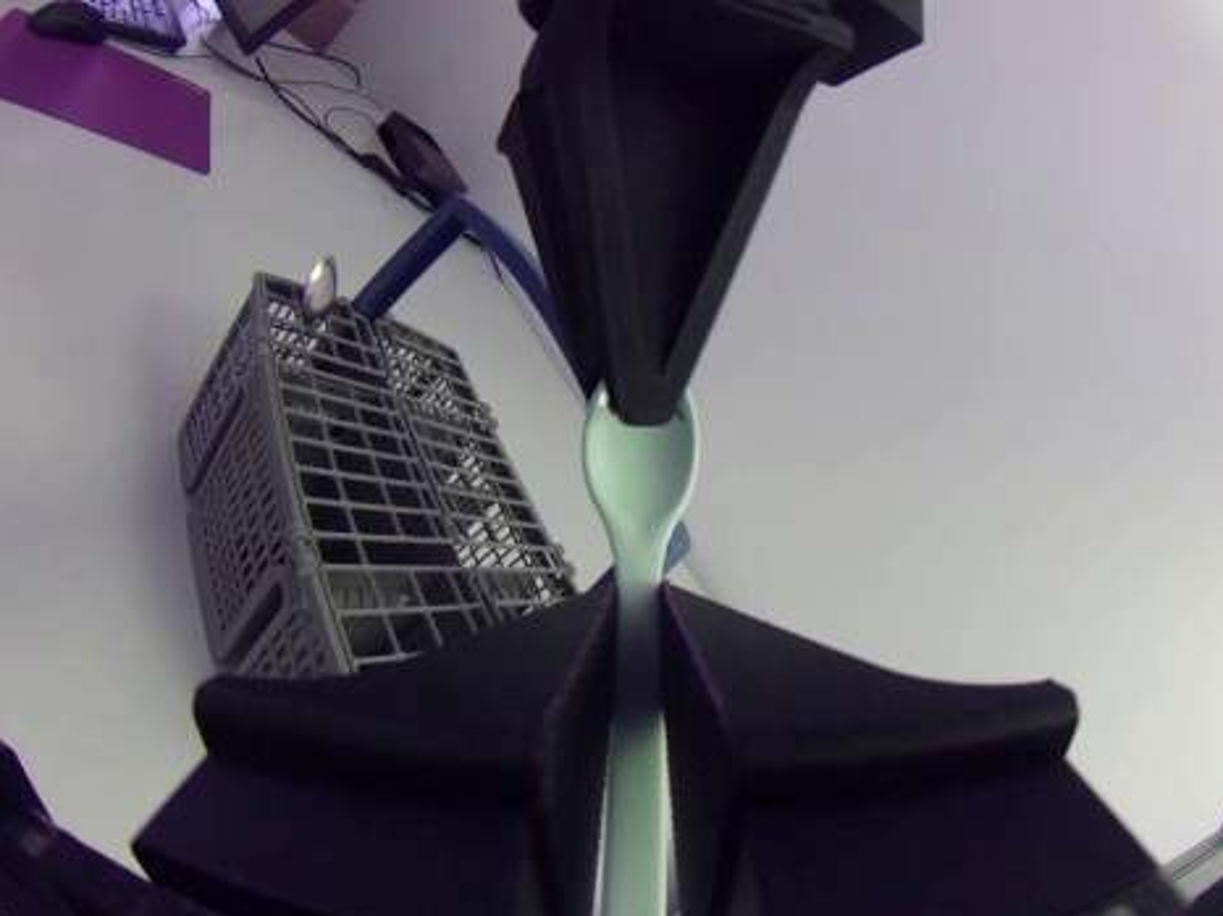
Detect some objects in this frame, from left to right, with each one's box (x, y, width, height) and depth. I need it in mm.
- gray plastic cutlery basket: [178, 273, 397, 404]; 212 mm
- silver metal spoon: [302, 255, 37, 63]; 246 mm
- black power adapter: [378, 113, 89, 94]; 911 mm

